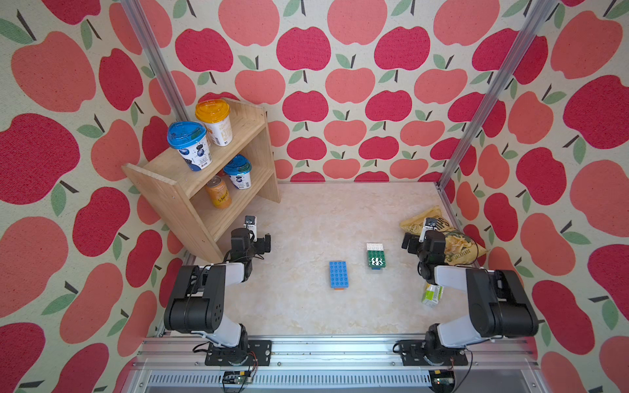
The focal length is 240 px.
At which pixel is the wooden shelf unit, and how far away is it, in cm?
(218, 168), 68.4 cm
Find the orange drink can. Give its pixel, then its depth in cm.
(219, 193), 79.8 cm
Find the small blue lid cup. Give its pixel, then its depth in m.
(238, 168), 0.847 m
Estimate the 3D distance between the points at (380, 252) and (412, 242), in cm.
13.0
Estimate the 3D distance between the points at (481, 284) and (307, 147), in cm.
84.7
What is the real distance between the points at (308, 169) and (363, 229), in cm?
40.8
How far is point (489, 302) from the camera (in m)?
0.47
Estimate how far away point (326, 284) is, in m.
0.90
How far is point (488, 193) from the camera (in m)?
0.94
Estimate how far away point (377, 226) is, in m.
1.08
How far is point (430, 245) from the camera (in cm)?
74.6
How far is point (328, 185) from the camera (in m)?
1.24
